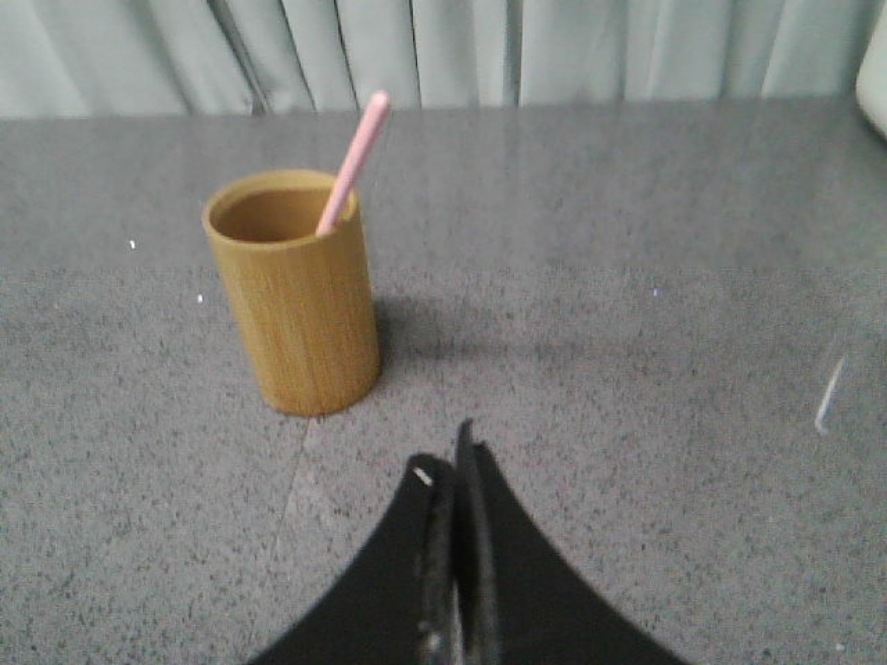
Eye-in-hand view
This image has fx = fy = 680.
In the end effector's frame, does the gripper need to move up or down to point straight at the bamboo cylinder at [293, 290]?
Down.
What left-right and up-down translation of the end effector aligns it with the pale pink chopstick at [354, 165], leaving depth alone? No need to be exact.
4 centimeters left, 3 centimeters up.
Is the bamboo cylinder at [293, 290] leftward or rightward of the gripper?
Left.
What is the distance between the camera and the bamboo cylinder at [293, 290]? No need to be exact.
About 35 centimeters.
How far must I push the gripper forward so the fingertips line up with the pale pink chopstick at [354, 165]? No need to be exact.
About 22 centimeters.
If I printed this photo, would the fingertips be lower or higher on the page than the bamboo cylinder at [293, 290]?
Lower.
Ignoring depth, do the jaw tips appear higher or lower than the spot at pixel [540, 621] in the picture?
Higher.
